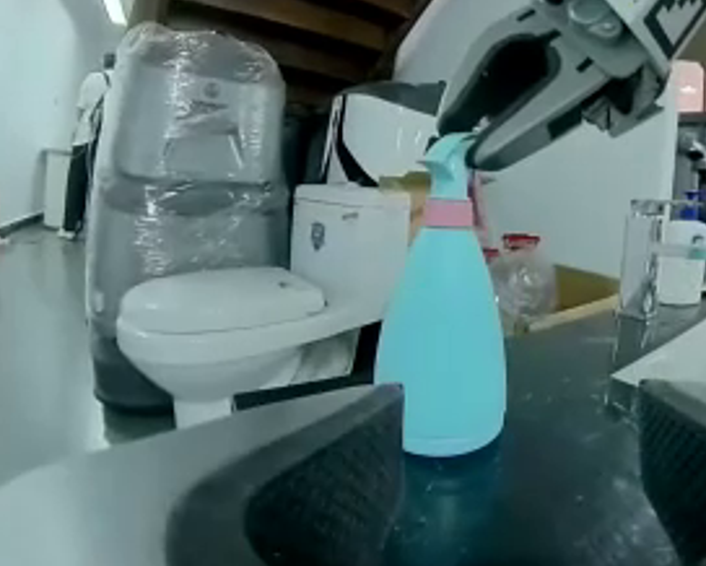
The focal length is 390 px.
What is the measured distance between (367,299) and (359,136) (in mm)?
632

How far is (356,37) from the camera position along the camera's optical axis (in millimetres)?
1963

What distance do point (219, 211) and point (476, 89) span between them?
3.479 ft

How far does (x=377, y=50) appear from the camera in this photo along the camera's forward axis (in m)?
2.042

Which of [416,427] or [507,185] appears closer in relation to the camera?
[416,427]

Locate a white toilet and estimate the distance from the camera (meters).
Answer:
[211, 310], 0.849 meters

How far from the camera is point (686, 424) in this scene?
0.059 m

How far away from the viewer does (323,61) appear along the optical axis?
2.137m

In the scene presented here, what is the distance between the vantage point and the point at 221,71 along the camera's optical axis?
1.094m

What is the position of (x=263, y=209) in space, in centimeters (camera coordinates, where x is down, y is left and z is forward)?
(-21.5, 27.6, 124.6)

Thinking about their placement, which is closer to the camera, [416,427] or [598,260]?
[416,427]

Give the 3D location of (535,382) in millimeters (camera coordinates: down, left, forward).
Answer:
(94, -152, 322)

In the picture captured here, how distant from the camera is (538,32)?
198mm

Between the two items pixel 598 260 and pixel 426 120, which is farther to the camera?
pixel 426 120

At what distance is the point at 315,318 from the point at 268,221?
460 mm

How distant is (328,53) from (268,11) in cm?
46.1

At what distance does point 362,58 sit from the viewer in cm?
218.4

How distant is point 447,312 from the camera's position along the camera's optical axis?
0.719 ft
